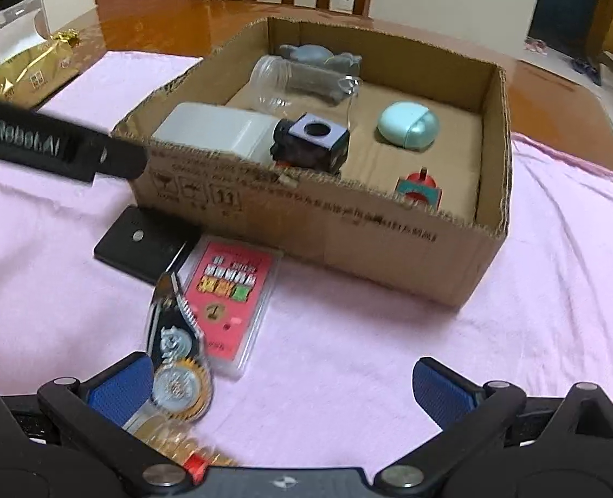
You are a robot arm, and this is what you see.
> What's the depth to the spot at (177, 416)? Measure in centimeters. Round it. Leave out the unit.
20
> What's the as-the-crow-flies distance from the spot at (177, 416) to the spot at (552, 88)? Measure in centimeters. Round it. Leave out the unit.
63
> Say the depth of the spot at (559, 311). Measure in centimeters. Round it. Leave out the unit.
26
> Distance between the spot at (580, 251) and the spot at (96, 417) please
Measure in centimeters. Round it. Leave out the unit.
36
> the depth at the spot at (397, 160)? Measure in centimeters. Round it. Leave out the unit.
32
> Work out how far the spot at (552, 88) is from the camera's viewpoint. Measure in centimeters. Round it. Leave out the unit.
49
